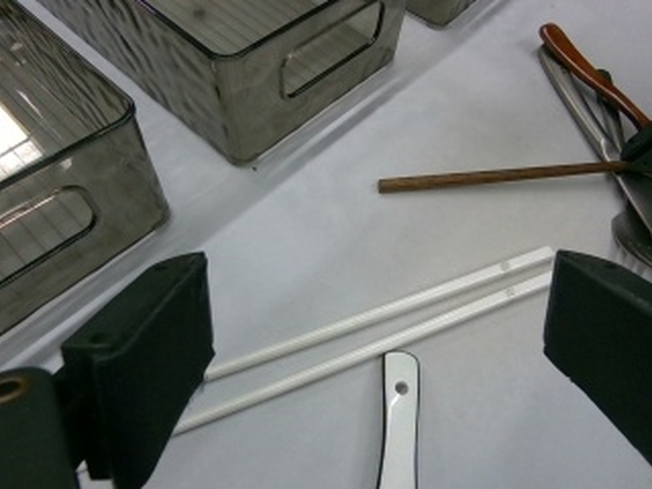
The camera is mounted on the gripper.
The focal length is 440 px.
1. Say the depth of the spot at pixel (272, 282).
228 millimeters
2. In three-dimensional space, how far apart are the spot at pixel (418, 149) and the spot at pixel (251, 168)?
105 millimeters
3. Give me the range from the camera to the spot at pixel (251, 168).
263 millimeters
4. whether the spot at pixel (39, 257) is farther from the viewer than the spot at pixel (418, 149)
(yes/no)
No
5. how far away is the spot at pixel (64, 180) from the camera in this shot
173 millimeters
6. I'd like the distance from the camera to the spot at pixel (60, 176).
171 millimeters
